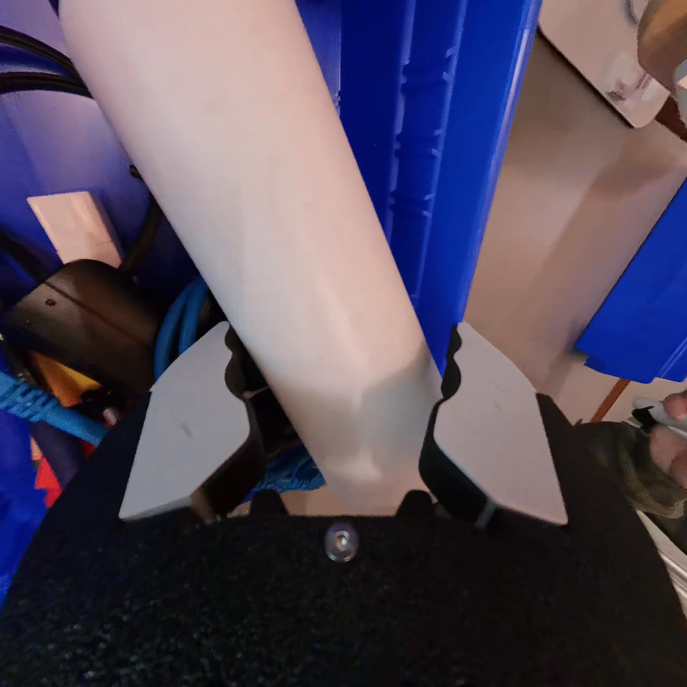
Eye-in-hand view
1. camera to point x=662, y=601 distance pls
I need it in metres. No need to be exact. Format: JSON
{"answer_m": 0.05}
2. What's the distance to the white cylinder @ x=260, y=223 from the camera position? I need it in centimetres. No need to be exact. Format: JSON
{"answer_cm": 8}
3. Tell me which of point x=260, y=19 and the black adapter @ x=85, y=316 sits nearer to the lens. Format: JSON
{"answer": "point x=260, y=19"}
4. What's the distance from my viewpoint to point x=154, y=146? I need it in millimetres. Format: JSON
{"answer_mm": 79}
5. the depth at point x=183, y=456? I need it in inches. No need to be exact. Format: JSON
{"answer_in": 3}
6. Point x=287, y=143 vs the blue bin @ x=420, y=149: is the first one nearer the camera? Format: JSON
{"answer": true}
